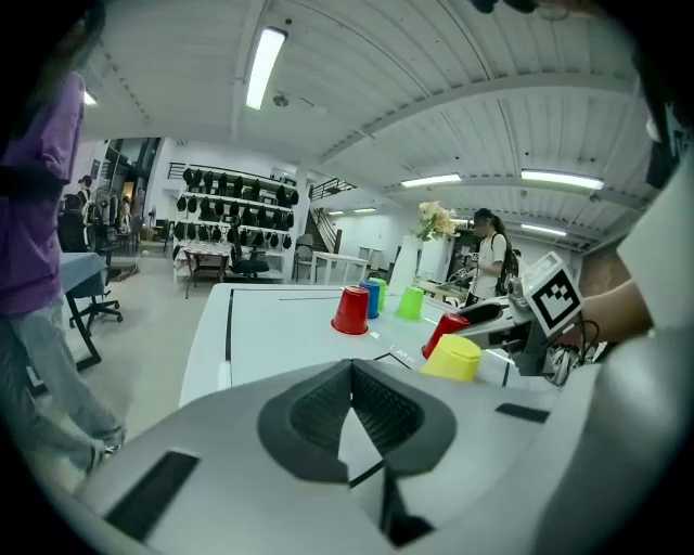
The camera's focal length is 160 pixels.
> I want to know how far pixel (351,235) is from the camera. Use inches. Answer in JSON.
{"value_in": 205.4}
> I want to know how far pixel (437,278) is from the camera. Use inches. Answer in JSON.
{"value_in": 201.0}
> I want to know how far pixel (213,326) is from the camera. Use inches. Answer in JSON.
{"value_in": 8.2}
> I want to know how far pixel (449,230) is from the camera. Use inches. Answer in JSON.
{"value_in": 21.1}
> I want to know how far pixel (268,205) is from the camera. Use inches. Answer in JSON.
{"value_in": 98.6}
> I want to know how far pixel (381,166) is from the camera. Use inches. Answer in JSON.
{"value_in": 127.1}
